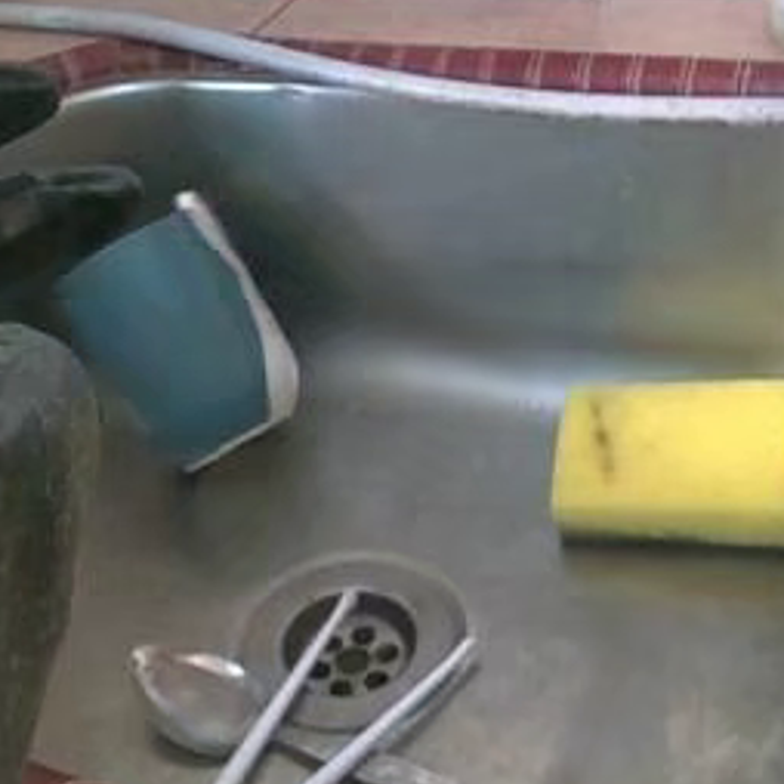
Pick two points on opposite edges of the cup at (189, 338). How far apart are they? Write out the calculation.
Physical size ≈ 6.9 cm
Edges: (114, 392), (257, 290)
Apparent size = √((257 - 114)² + (392 - 290)²) = 176 px
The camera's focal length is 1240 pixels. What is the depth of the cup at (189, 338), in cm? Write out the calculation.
Distance from the camera = focal length × physical size / apparent size = 1240 × 6.9 / 176 = 48.6 cm
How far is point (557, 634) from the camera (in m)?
0.46
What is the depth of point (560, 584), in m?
0.47
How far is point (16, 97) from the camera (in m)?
0.32
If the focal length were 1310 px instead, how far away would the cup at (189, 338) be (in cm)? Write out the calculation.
Distance from the camera = focal length × physical size / apparent size = 1310 × 6.9 / 176 = 51.4 cm
